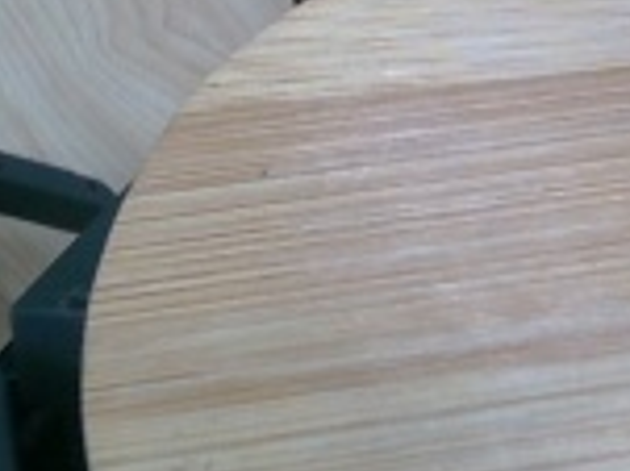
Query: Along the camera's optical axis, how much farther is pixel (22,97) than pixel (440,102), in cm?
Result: approx. 32.8cm
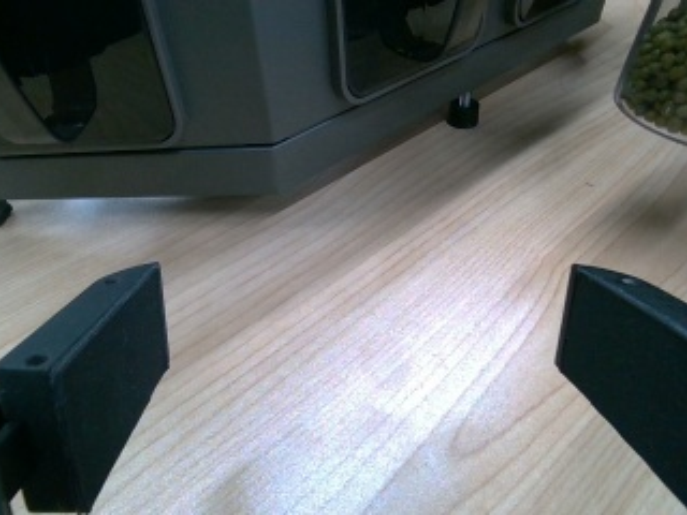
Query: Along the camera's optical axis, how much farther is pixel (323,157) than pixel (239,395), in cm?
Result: approx. 4.3cm
